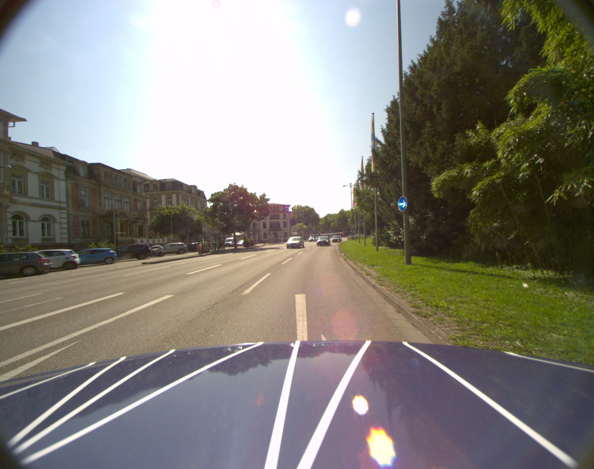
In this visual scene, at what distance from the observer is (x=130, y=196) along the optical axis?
36021 millimetres

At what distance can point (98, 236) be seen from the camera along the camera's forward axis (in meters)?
30.2

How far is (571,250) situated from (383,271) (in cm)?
444

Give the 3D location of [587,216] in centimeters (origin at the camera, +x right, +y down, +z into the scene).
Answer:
(608, -42, 438)

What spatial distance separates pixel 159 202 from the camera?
55314mm

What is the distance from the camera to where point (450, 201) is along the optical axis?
814 centimetres

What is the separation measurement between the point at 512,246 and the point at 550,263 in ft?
7.23

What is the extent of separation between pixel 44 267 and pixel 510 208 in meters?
22.5

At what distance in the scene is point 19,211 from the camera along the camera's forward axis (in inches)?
848

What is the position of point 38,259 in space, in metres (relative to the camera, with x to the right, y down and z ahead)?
(-15.94, 1.39, 12.79)

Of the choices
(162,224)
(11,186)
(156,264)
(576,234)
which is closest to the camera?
(576,234)

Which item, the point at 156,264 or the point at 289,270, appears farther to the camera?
the point at 156,264

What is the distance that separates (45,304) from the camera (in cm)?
603

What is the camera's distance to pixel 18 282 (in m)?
10.9

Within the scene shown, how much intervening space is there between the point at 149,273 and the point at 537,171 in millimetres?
15233

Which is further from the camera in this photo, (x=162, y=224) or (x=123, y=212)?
(x=162, y=224)

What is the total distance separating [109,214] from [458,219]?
4164 centimetres

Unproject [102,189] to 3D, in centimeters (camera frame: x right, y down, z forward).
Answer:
(-2886, -694, 3069)

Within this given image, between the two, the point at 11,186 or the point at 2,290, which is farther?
the point at 11,186

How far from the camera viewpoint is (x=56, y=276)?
1263cm

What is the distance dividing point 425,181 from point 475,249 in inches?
182

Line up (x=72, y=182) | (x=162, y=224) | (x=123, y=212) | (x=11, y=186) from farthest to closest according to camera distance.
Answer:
(x=162, y=224) > (x=123, y=212) > (x=72, y=182) > (x=11, y=186)

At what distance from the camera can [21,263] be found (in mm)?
12284
